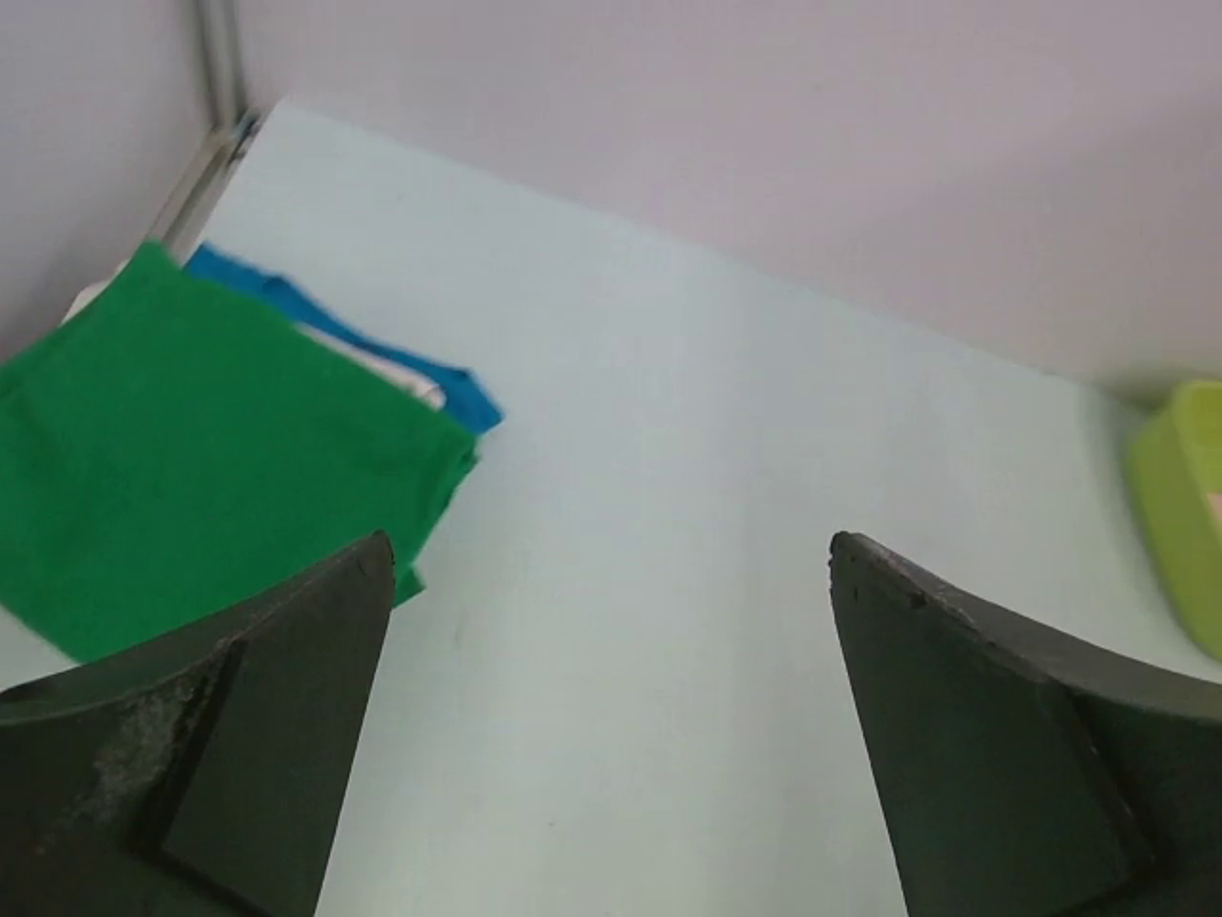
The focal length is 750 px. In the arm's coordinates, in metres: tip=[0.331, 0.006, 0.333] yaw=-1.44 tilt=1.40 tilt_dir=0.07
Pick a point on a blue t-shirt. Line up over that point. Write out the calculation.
Blue t-shirt: pixel (335, 325)
Going straight down, the gripper lands at: (441, 767)
Gap right in the picture ≈ -0.105 m
Gap up in the picture ≈ 0.278 m
Picture right, in the arm's axes = (cos(yaw), sin(yaw)) = (cos(-1.44), sin(-1.44)) = (0.130, -0.991)
Picture up, in the arm's axes = (-sin(yaw), cos(yaw)) = (0.991, 0.130)
Move = gap right × picture right + gap up × picture up = -0.105 × (0.130, -0.991) + 0.278 × (0.991, 0.130) = (0.262, 0.140) m
Target = tip + move = (0.331, 0.006) + (0.262, 0.140) = (0.593, 0.146) m
Distance to move = √(0.262² + 0.140²) = 0.297 m
Lined up before the move (within 0.02 m)? 0.297 ≥ 0.02, so no
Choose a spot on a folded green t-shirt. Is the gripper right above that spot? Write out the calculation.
Folded green t-shirt: pixel (193, 480)
Going straight down, the gripper lands at: (441, 767)
Gap right in the picture ≈ -0.148 m
Gap up in the picture ≈ 0.126 m
Picture right, in the arm's axes = (cos(yaw), sin(yaw)) = (cos(-1.44), sin(-1.44)) = (0.130, -0.991)
Picture up, in the arm's axes = (-sin(yaw), cos(yaw)) = (0.991, 0.130)
Move = gap right × picture right + gap up × picture up = -0.148 × (0.130, -0.991) + 0.126 × (0.991, 0.130) = (0.106, 0.163) m
Target = tip + move = (0.331, 0.006) + (0.106, 0.163) = (0.437, 0.169) m
Distance to move = √(0.106² + 0.163²) = 0.194 m
Lined up (within 0.02 m)? 0.194 ≥ 0.02, so no
